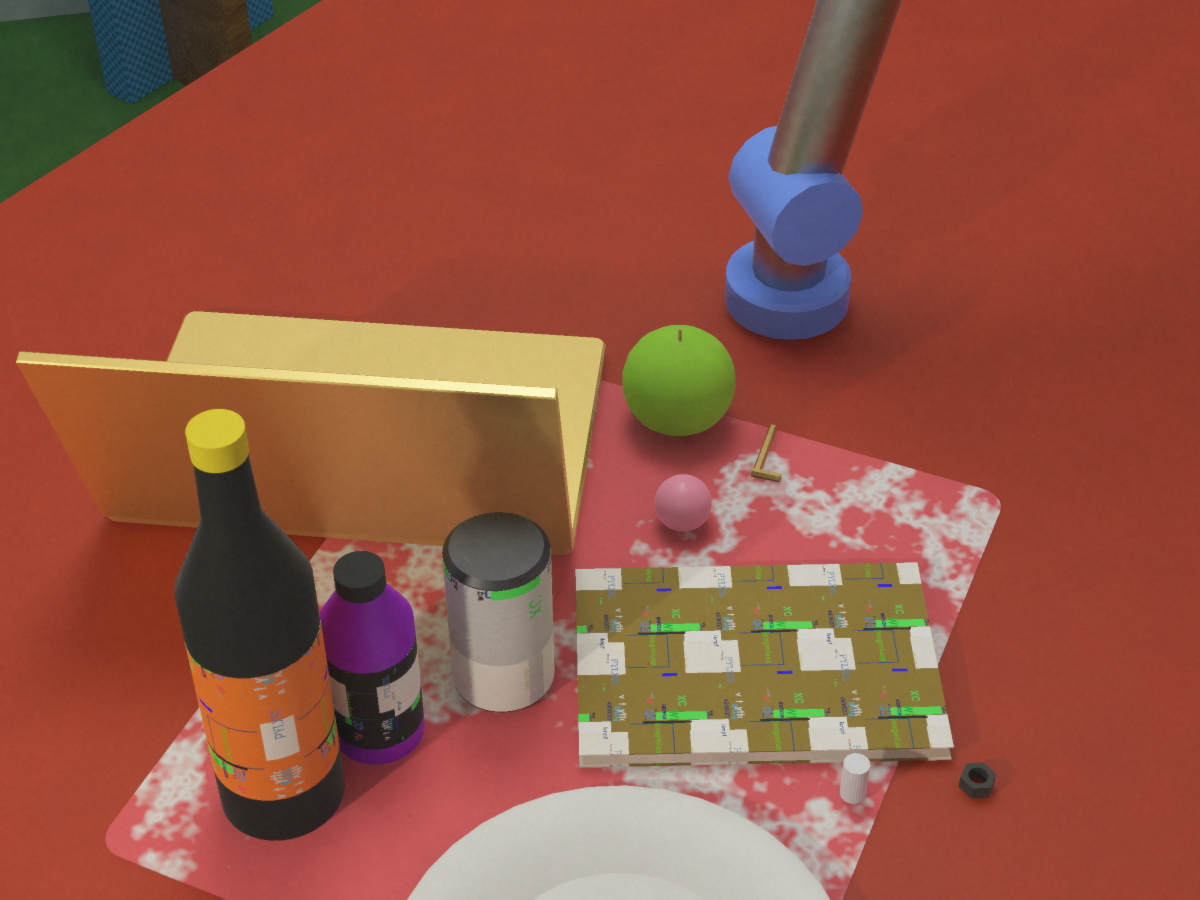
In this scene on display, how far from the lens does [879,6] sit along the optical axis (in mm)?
1344

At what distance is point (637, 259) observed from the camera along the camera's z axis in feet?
5.197

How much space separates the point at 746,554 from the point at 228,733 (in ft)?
1.320

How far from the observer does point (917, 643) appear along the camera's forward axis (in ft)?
4.137

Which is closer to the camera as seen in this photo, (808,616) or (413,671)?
(413,671)

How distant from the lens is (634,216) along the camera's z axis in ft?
5.339

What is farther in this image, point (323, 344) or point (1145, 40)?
point (1145, 40)

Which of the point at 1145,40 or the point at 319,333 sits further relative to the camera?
the point at 1145,40

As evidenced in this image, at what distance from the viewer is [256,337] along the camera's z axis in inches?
58.75

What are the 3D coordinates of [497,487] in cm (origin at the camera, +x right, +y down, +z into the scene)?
(-6.7, 2.4, 125.9)

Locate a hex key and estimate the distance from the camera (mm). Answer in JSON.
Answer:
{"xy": [763, 456], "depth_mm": 1402}

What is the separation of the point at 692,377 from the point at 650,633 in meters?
0.204

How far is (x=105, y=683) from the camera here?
125.6 cm

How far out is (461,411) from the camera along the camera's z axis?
1177 mm

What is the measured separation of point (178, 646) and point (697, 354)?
0.413 metres

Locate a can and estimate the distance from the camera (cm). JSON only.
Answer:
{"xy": [499, 610], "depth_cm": 116.6}

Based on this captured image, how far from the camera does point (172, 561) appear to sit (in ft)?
4.384

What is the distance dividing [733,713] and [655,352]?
0.954 ft

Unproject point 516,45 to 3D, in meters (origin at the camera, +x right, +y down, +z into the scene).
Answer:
(-0.079, -0.381, 1.826)
